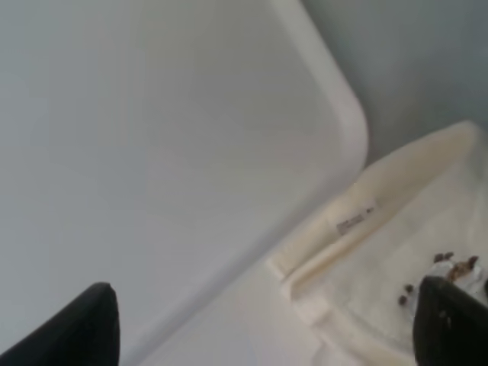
Question: what's the side-to-side gap from the fingers to the tray at pixel (153, 137)
Options: 4.8 centimetres left | 4.8 centimetres right
Answer: 4.8 centimetres left

Question: Approach-axis distance from fingertips to the tray at pixel (153, 137), please.
Options: 11.2 centimetres | 24.4 centimetres | 5.1 centimetres
Answer: 11.2 centimetres

Question: How far ahead of the fingertips is the cream-white towel at pixel (381, 259), measured along the gripper's pointing direction?
Options: 27.7 centimetres | 13.1 centimetres | 59.0 centimetres | 125.3 centimetres
Answer: 13.1 centimetres

Question: With respect to the gripper, is the cream-white towel at pixel (381, 259) located on the left or on the right?
Options: left | right
Answer: right

Question: From what the wrist cam shows, up or down to be dead-on the tray at pixel (153, 137)?
Options: up | down
Answer: up

